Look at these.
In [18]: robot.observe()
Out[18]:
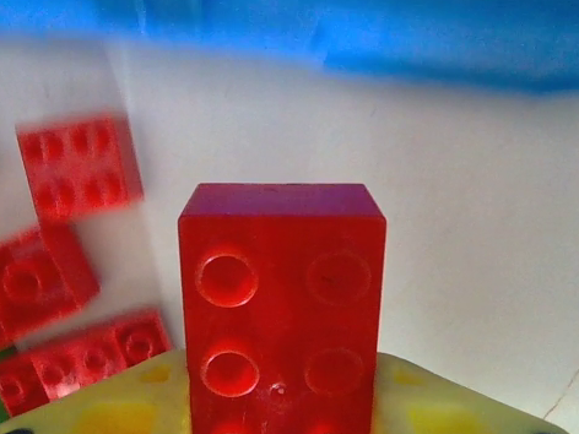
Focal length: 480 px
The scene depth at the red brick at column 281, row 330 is 3.0 inches.
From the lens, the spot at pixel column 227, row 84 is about 6.6 inches away.
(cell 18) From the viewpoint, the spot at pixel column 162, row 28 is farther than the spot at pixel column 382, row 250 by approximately 1.5 inches.
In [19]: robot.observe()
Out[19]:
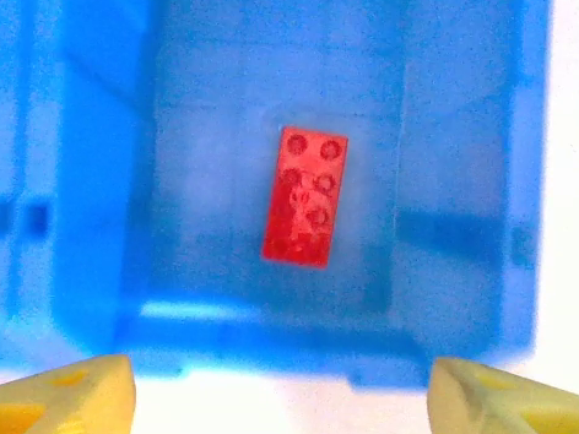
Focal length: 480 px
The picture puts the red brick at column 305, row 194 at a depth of 9.0 inches.
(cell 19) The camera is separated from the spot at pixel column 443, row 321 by 7.4 inches.
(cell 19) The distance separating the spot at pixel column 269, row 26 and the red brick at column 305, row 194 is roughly 3.5 inches.
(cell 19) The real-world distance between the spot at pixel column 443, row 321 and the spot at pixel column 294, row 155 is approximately 3.9 inches.
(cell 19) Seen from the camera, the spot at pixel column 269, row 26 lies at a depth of 9.5 inches.
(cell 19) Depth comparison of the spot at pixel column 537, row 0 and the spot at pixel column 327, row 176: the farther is the spot at pixel column 327, row 176.
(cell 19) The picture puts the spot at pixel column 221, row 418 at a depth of 9.9 inches.
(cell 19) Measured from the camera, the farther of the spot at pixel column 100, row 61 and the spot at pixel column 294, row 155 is the spot at pixel column 294, row 155.
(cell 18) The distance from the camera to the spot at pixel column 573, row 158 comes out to 7.0 inches.
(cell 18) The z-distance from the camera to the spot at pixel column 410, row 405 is 2.9 inches.
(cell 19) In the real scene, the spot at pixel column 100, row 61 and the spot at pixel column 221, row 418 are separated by 7.3 inches, point to point.
